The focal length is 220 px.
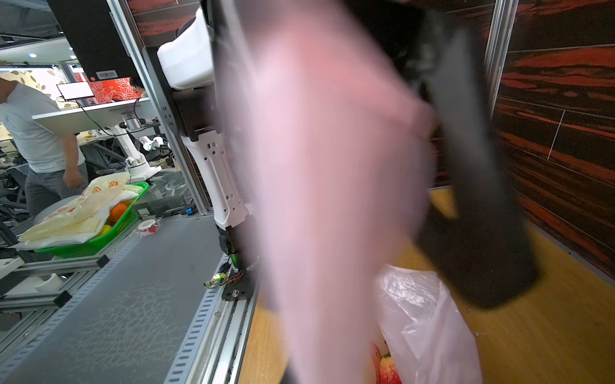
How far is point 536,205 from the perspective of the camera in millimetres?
570

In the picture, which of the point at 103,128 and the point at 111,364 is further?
the point at 103,128

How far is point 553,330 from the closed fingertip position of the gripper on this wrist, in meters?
0.508

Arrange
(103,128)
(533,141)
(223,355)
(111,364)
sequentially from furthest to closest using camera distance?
(103,128)
(533,141)
(111,364)
(223,355)

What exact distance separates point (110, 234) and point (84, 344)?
44.0 centimetres

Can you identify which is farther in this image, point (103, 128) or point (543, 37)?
point (103, 128)

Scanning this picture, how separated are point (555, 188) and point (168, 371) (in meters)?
0.907

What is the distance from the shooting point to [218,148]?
1.325 feet

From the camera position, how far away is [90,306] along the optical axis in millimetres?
535

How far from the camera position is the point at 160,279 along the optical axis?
1.901 ft

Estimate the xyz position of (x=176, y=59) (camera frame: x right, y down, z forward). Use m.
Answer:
(-0.183, -0.162, 0.285)

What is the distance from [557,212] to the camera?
1.700 ft

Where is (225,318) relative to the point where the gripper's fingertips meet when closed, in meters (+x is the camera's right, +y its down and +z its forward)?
(-0.188, 0.209, 0.366)

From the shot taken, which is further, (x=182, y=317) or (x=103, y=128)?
(x=103, y=128)

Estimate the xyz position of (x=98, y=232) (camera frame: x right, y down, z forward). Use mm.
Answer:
(-784, 144, 778)

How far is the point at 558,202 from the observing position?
20.18 inches

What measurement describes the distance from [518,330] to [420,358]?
0.474 meters

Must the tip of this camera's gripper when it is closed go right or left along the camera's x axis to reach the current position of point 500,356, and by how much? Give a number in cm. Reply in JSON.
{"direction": "right", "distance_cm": 29.6}

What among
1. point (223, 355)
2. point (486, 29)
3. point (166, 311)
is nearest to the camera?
point (223, 355)

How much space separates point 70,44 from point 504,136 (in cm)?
133.4

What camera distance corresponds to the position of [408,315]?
0.250m

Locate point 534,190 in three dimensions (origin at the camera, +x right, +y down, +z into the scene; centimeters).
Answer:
(58.5, 0.3, 56.9)

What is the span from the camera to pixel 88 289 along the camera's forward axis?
58.3 cm

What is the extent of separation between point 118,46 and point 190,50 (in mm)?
662

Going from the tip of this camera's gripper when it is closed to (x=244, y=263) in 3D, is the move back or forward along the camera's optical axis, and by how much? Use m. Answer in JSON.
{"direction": "forward", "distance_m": 0.449}

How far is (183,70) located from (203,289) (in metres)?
0.463

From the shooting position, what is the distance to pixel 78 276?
0.630 metres
